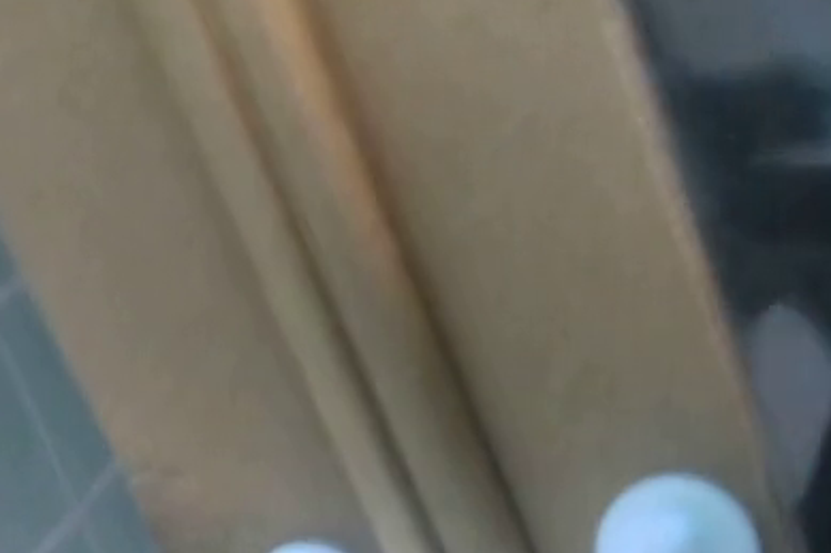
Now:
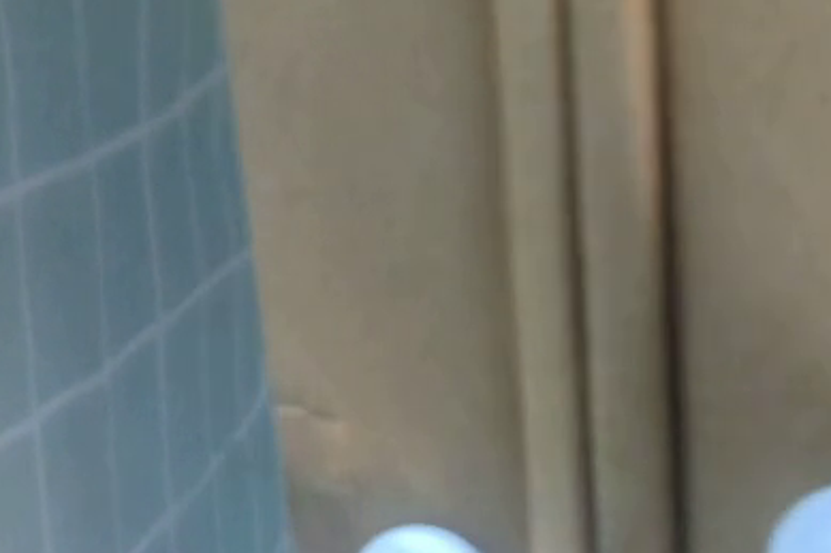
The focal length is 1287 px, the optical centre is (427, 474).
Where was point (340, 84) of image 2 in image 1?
[76, 177]
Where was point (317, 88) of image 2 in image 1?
[59, 187]
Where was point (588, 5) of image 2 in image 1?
[246, 41]
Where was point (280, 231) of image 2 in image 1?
[76, 321]
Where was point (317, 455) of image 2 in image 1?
[179, 510]
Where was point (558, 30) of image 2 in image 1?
[230, 72]
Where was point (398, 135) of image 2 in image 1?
[138, 207]
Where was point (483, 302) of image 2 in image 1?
[263, 332]
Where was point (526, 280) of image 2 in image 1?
[288, 303]
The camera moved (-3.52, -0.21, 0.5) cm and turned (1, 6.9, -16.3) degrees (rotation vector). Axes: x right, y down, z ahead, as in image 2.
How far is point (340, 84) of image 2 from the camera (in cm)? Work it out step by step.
Same point in image 1: (76, 177)
Lens distortion: small
With the camera's turn undone = (76, 177) rotated by (-1, -6.9, 16.3) degrees = (7, 78)
Disparity in x = 7 − 340 = -333 px
Pixels from centre = 7 − 427 = -420 px
Depth = (focal length × move right − pixels from centre × move ahead) ÷ disparity = (1287 × (-3.52) − (-420) × 0.5) ÷ (-333) = (-4530.24 − (-210)) ÷ (-333) = -4320.24 ÷ (-333) = 13.0 cm
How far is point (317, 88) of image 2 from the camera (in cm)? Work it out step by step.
Same point in image 1: (59, 187)
Lens distortion: small
With the camera's turn undone = (59, 187) rotated by (-1, -6.9, 16.3) degrees = (-14, 83)
Disparity in x = -14 − 317 = -331 px
Pixels from centre = -14 − 427 = -441 px
Depth = (focal length × move right − pixels from centre × move ahead) ÷ disparity = (1287 × (-3.52) − (-441) × 0.5) ÷ (-331) = (-4530.24 − (-220.5)) ÷ (-331) = -4309.74 ÷ (-331) = 13.0 cm
